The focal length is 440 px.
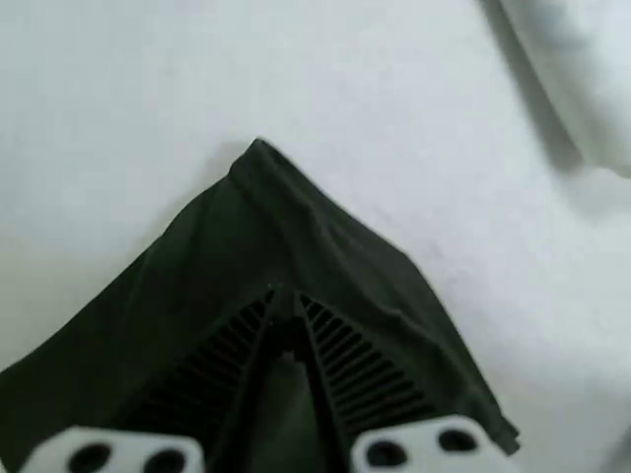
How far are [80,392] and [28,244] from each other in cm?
6.9

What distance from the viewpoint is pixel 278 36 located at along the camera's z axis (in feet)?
0.686

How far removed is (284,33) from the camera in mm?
209

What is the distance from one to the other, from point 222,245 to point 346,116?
0.083m

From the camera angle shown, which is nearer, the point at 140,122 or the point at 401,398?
the point at 401,398

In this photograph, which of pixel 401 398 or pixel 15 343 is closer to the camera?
pixel 401 398

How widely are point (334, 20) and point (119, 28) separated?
0.099 metres

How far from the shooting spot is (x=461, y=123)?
0.693 ft

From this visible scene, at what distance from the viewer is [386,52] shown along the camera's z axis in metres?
0.212

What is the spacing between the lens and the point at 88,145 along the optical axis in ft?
0.662

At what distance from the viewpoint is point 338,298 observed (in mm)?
195

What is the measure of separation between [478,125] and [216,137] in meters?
0.123

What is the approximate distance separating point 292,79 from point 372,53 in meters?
0.040

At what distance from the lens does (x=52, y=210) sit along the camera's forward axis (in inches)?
7.84

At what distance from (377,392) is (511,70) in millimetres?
185

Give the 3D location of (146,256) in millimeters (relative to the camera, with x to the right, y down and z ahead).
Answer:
(-75, 9, 198)

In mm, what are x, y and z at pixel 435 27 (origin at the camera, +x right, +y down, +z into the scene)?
(57, -100, 214)

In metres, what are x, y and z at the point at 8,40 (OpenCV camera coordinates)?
(-0.141, -0.089, 0.203)

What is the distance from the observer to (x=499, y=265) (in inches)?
8.21

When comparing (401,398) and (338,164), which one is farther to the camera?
(338,164)

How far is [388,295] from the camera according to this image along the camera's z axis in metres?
0.198
